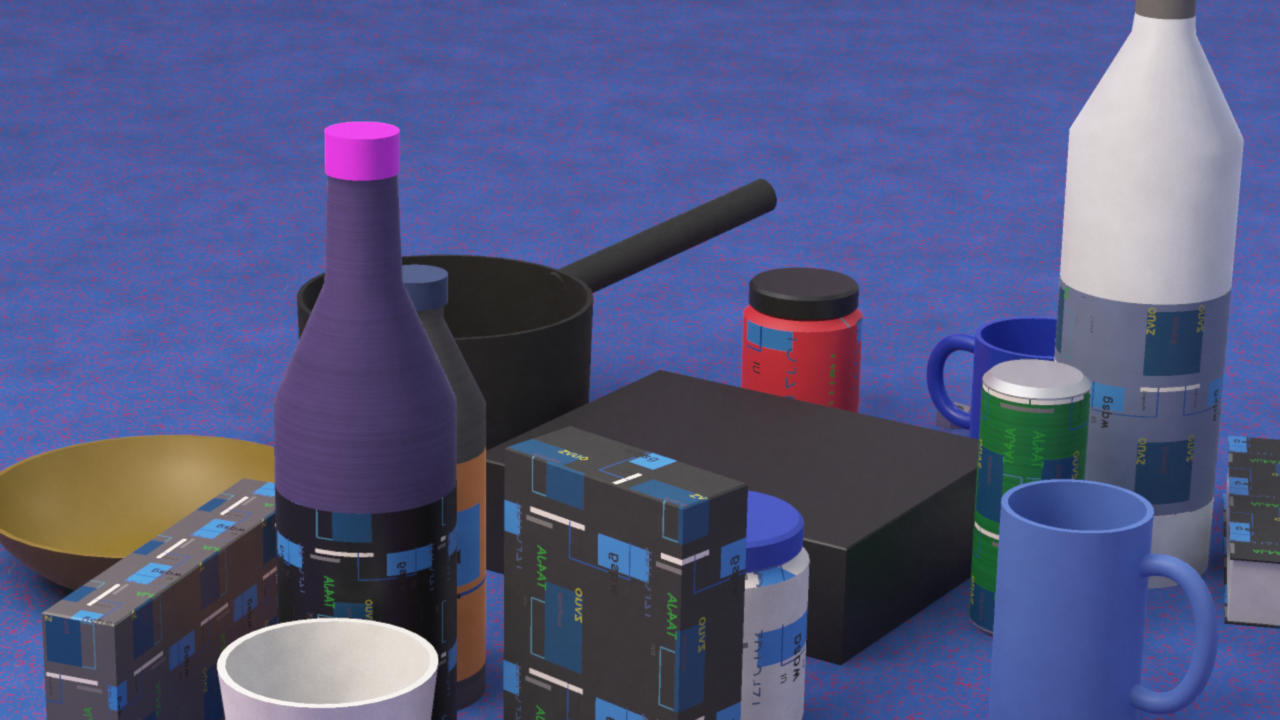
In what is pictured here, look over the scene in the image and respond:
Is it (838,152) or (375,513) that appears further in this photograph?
(838,152)

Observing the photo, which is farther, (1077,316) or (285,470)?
(1077,316)

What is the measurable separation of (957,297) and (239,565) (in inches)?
32.09

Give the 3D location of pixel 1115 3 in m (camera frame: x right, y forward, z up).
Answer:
(0.499, 3.060, 0.374)

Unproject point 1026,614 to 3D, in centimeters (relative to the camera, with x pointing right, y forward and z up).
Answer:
(17.3, 130.9, -11.4)

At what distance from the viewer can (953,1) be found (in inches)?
120.24

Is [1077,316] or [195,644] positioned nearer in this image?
[195,644]

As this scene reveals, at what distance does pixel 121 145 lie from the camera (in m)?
2.393

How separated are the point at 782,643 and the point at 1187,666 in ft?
0.767

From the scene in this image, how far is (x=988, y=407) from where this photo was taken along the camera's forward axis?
4.677 ft

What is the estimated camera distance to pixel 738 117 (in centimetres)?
253.0

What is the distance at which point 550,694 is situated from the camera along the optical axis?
3.939 feet

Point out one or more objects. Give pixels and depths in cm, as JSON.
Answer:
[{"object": "box", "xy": [166, 616], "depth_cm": 126.7}, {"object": "bottle", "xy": [368, 428], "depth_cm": 117.7}]

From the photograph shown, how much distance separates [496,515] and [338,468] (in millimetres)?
339

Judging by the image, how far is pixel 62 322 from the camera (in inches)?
75.94

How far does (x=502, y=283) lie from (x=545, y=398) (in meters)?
0.140

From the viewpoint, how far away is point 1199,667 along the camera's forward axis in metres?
1.302

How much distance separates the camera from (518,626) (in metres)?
1.205
